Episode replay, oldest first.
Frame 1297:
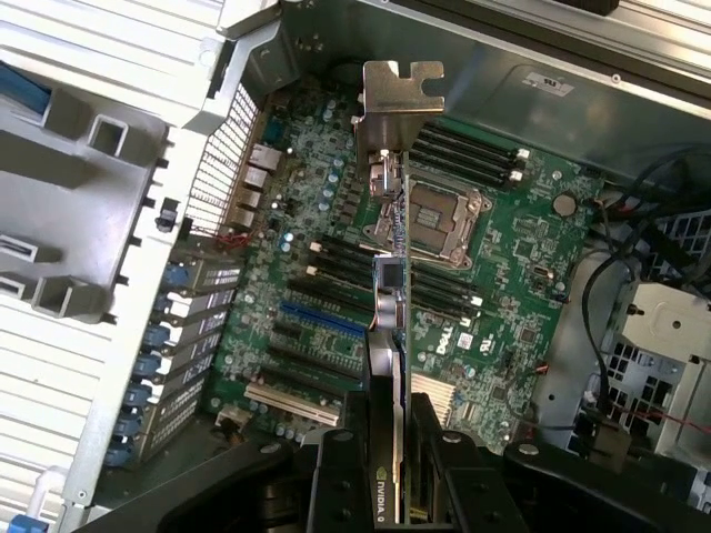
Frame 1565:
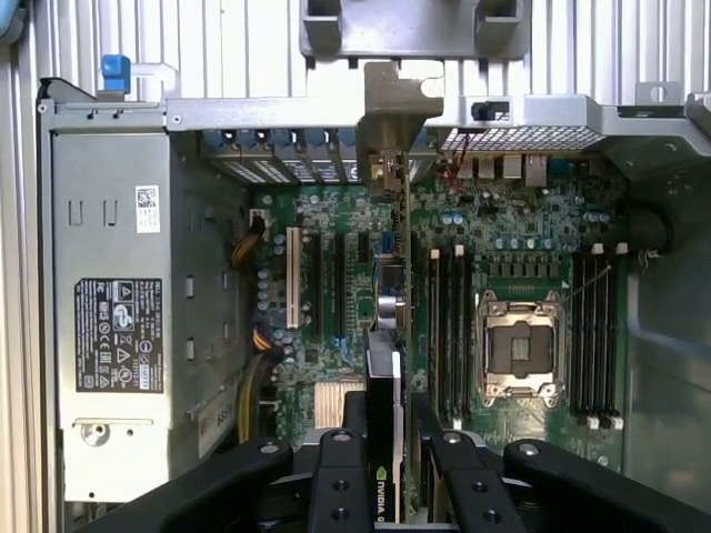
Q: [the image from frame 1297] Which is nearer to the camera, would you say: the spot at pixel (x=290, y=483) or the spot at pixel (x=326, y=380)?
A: The spot at pixel (x=290, y=483)
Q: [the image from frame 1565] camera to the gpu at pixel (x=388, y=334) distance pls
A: 16.4 cm
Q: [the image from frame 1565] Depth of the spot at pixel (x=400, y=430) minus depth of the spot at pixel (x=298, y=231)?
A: -22.5 cm
